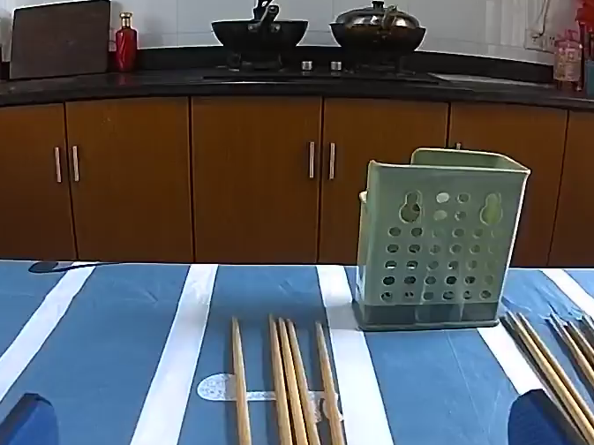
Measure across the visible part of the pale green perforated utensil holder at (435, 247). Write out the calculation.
Actual span ~ 16.3 cm
Opposite edges: (433, 327), (448, 147)
Span in the image = sqrt((448 - 433)**2 + (327 - 147)**2) = 181 px
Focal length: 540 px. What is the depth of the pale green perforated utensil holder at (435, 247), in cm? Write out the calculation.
Depth = focal length * actual span / span in the image = 540 * 16.3 / 181 = 48.6 cm
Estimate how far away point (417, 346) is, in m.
0.44
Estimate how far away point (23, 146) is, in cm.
154.8
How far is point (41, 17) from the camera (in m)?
1.89
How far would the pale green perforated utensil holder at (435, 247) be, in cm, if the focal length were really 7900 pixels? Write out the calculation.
Depth = focal length * actual span / span in the image = 7900 * 16.3 / 181 = 711.4 cm
